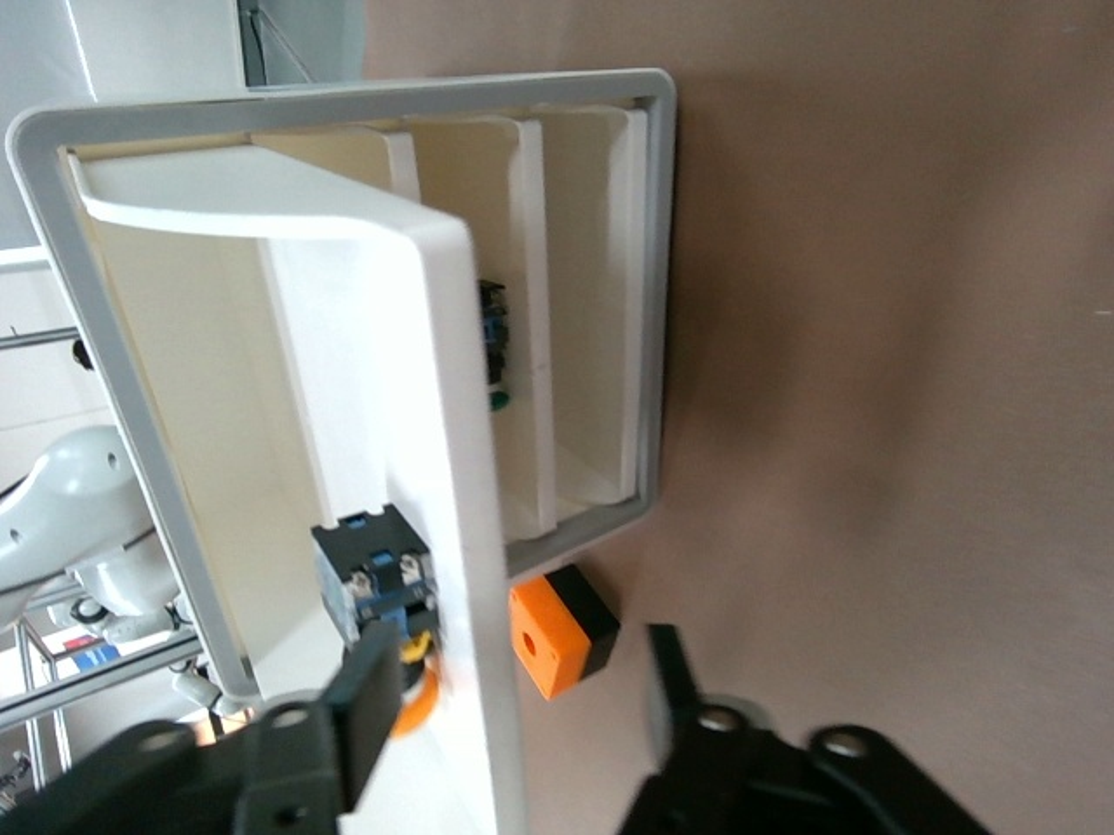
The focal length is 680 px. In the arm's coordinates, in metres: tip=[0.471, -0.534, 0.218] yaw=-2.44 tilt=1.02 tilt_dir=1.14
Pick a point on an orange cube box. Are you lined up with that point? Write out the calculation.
Orange cube box: pixel (561, 634)
Going straight down, the gripper lands at: (980, 433)
Gap right in the image ~ -0.250 m
Gap up in the image ~ -0.274 m
Image right, in the arm's axes = (cos(yaw), sin(yaw)) = (cos(-2.44), sin(-2.44)) = (-0.764, -0.645)
Image up, in the arm's axes = (-sin(yaw), cos(yaw)) = (0.645, -0.764)
Move = gap right * image right + gap up * image up = -0.250 * (-0.764, -0.645) + (-0.274) * (0.645, -0.764) = (0.014, 0.371) m
Target = tip + move = (0.471, -0.534) + (0.014, 0.371) = (0.485, -0.163) m
Length of the move = sqrt(0.014**2 + 0.371**2) = 0.371 m
Lined up (within 0.02 m)? 0.371 >= 0.02, so no
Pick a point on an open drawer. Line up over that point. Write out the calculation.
Open drawer: pixel (462, 435)
Going straight down, the gripper lands at: (980, 433)
Gap right in the image ~ -0.033 m
Gap up in the image ~ 0.052 m
Image right, in the arm's axes = (cos(yaw), sin(yaw)) = (cos(-2.44), sin(-2.44)) = (-0.764, -0.645)
Image up, in the arm's axes = (-sin(yaw), cos(yaw)) = (0.645, -0.764)
Move = gap right * image right + gap up * image up = -0.033 * (-0.764, -0.645) + 0.052 * (0.645, -0.764) = (0.059, -0.018) m
Target = tip + move = (0.471, -0.534) + (0.059, -0.018) = (0.530, -0.552) m
Length of the move = sqrt(0.059**2 + (-0.018)**2) = 0.062 m
Already lined up (within 0.02 m)? 0.062 >= 0.02, so no
